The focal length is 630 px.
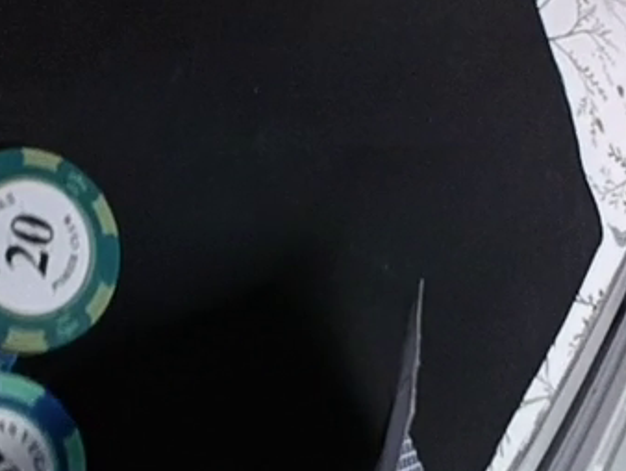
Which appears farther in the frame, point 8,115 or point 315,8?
point 315,8

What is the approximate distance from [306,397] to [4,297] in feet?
0.256

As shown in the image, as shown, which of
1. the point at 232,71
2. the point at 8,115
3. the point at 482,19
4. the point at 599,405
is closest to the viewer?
the point at 8,115

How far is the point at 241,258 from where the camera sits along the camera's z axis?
14.8cm

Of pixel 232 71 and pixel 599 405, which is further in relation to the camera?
pixel 599 405

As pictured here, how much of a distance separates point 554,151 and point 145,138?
0.174 meters

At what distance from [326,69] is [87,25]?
0.068 m

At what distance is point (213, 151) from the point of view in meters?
0.147

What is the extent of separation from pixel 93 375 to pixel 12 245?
0.031 m

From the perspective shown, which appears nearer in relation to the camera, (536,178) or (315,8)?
(315,8)

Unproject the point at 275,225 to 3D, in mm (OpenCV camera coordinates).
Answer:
(-9, -3, 155)

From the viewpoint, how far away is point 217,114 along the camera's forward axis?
14.9 centimetres

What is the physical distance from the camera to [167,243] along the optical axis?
0.450ft

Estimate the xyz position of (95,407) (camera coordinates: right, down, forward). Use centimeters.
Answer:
(-4.5, 3.4, 12.1)

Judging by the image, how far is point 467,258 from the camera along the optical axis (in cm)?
20.0

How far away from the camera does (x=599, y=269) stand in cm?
26.5

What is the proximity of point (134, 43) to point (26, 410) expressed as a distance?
3.28 inches

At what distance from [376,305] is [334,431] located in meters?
0.037

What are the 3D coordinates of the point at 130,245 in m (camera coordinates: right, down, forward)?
(-0.039, 0.002, 0.132)

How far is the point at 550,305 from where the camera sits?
23.1cm

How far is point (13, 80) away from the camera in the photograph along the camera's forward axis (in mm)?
120

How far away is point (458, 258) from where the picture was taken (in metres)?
0.197

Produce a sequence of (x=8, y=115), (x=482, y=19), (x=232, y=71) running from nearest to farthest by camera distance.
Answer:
(x=8, y=115)
(x=232, y=71)
(x=482, y=19)
